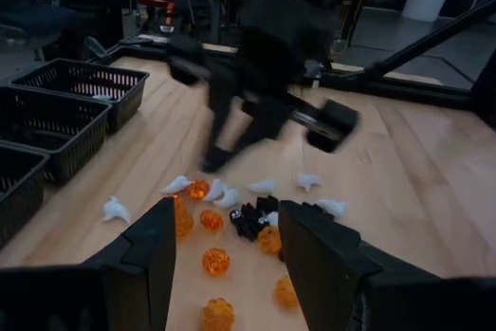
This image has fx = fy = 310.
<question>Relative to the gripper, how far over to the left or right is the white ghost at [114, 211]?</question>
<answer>10 centimetres left.</answer>
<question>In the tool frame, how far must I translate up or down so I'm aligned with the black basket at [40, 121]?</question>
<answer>3 centimetres down.</answer>
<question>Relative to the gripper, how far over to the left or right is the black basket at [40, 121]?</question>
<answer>24 centimetres left.</answer>
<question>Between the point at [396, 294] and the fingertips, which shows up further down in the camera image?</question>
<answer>The point at [396, 294].</answer>
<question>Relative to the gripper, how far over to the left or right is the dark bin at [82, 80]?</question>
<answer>22 centimetres left.</answer>
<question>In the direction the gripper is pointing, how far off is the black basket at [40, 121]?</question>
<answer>30 centimetres.</answer>
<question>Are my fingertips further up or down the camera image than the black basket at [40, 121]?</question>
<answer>Down.</answer>
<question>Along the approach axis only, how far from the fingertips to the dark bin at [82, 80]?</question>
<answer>39 centimetres.</answer>
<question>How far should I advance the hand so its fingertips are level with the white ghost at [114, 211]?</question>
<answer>16 centimetres.</answer>
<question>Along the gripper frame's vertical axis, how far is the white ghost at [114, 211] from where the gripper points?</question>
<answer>9 centimetres down.</answer>
